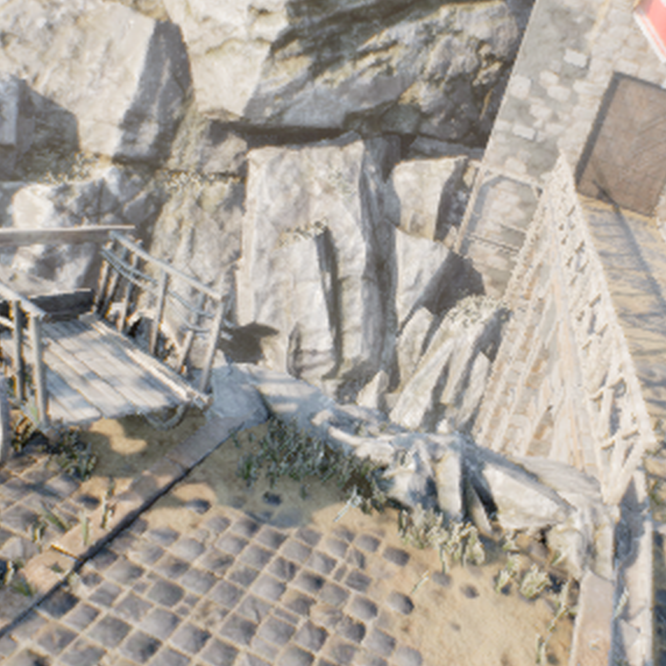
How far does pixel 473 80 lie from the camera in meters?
24.9

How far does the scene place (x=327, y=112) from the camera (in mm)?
24941

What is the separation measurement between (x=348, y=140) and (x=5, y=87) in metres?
10.8

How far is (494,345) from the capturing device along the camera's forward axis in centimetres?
2487

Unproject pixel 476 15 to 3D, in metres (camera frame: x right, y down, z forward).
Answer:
(4.79, -10.46, 23.93)

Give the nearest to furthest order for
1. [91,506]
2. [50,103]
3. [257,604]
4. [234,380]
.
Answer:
[257,604]
[91,506]
[234,380]
[50,103]

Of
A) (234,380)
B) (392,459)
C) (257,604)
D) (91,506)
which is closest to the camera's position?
(257,604)

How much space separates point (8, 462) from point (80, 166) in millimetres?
20015

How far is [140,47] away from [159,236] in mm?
6485

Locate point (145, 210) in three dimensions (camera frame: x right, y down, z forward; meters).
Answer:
(-6.01, -4.04, 25.29)

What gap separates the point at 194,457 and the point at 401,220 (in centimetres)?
1963

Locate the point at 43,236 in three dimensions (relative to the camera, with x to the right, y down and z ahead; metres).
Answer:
(-2.60, -0.89, 7.13)

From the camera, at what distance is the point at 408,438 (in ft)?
26.4

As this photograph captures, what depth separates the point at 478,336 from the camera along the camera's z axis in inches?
962

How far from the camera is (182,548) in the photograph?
251 inches

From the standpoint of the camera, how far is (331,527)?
6988 millimetres

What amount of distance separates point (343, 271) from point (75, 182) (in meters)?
8.86

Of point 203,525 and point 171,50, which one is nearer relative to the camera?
point 203,525

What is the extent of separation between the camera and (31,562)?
19.2 ft

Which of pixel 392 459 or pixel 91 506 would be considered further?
pixel 392 459

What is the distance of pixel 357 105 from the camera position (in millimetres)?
24946

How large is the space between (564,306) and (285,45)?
14759 millimetres

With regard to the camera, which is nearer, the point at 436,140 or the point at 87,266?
the point at 87,266
